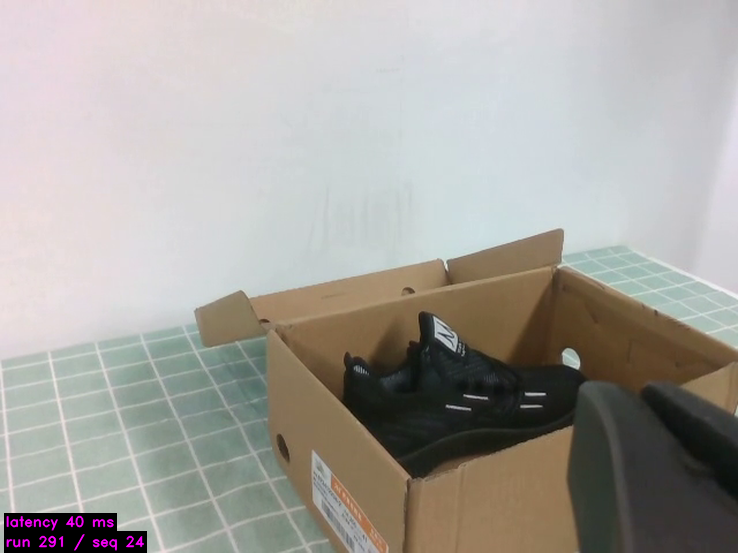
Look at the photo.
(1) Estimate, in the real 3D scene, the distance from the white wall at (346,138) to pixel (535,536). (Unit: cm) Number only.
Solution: 50.3
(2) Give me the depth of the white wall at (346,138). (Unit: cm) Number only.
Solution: 81.3
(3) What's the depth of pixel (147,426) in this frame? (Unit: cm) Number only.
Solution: 63.8
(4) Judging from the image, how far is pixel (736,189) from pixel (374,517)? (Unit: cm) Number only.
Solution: 97.1
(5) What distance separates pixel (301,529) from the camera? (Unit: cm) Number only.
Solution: 52.4
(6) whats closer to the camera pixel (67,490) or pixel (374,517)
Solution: pixel (374,517)
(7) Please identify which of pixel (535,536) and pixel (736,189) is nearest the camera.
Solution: pixel (535,536)
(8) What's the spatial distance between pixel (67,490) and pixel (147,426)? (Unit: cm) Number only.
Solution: 9.3
